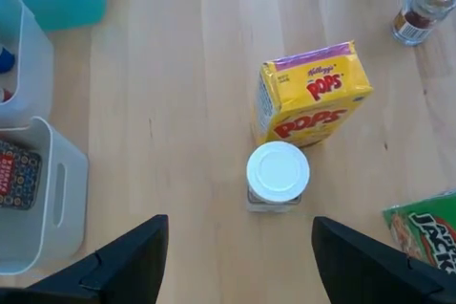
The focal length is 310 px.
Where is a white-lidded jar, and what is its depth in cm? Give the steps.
Location: (279, 165)
Edges: (246, 176), (309, 176)
Apparent span = 309 - 246 = 63 px
Physical span ≈ 4.4 cm
Distance = focal length * physical span / apparent span = 310 * 4.4 / 63 = 21.7 cm
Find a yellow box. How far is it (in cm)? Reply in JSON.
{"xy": [315, 86], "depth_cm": 21.2}
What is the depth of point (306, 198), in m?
0.320
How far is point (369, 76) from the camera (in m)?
0.341
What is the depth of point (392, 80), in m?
0.337
